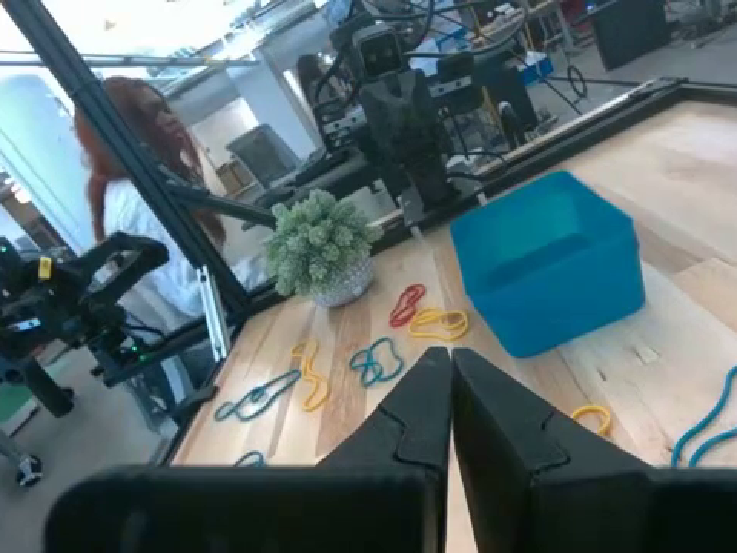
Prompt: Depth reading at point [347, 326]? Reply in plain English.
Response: Around 59.2 cm.

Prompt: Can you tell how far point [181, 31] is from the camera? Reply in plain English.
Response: The camera is 397.2 cm from point [181, 31].

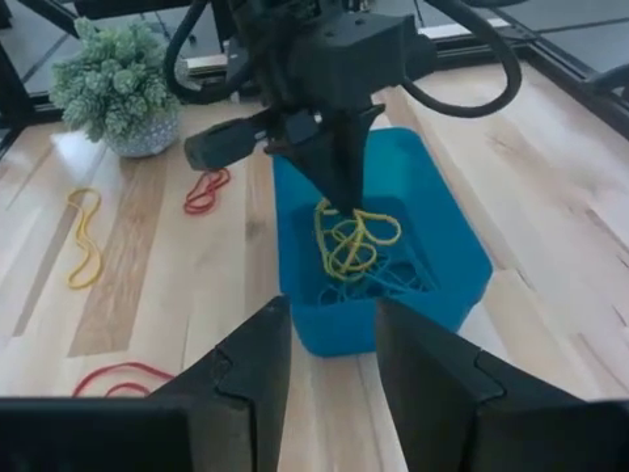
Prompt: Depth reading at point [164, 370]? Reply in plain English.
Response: Around 29.3 cm.

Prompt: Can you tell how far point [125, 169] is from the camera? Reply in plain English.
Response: The camera is 48.4 cm from point [125, 169].

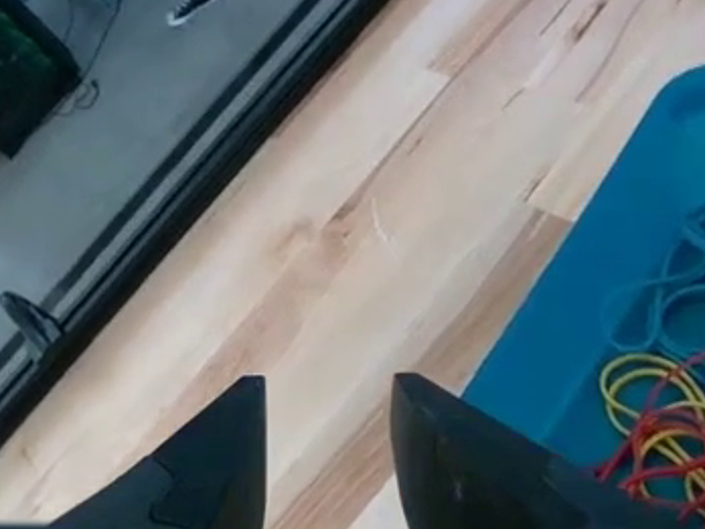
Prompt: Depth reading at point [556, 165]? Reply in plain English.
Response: Around 33.9 cm.

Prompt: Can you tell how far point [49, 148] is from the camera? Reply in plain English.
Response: The camera is 243.9 cm from point [49, 148].

